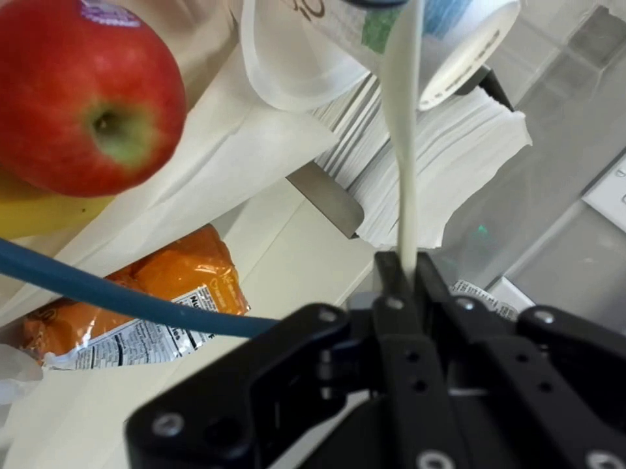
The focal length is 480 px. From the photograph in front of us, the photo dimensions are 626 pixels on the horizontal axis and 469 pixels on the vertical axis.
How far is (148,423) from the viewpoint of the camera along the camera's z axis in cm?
8.5

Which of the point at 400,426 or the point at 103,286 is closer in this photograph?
the point at 400,426

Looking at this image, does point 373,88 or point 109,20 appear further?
point 373,88

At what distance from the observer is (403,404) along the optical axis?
0.082 metres

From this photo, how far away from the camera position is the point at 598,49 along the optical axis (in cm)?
39.7

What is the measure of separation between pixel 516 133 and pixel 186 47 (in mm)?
233

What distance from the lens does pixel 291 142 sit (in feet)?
0.910

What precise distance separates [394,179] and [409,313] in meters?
0.202

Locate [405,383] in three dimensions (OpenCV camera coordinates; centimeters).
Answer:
(1.7, 2.8, 8.9)

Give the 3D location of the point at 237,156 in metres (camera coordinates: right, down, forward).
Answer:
(-0.041, -0.042, 0.259)

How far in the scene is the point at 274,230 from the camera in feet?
1.715

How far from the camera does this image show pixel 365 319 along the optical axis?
130 mm

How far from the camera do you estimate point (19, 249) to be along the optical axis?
0.129 m

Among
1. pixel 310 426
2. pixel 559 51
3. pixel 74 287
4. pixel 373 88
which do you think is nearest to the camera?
pixel 310 426

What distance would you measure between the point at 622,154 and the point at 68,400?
1.839ft

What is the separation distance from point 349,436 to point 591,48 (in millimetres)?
432

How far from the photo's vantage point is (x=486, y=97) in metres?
0.292

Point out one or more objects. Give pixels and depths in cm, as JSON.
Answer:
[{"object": "cup", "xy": [448, 39], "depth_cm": 19.1}, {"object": "white spoon", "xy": [408, 169], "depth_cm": 15.1}]
